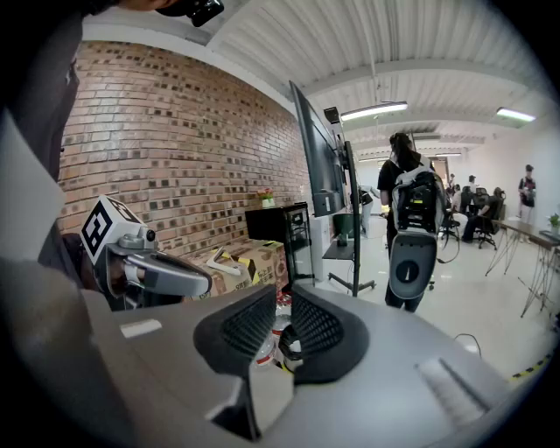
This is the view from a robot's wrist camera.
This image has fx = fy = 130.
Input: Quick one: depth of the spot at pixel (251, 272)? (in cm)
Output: 65.5 centimetres
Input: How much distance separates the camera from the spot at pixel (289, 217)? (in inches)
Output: 39.5 inches
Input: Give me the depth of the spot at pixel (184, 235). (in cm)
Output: 72.5 centimetres
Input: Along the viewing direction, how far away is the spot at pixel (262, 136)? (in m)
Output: 1.272 metres
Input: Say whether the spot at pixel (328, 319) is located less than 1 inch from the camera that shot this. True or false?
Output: False
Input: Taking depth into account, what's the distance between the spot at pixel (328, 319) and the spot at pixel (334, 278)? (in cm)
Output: 233.2 centimetres
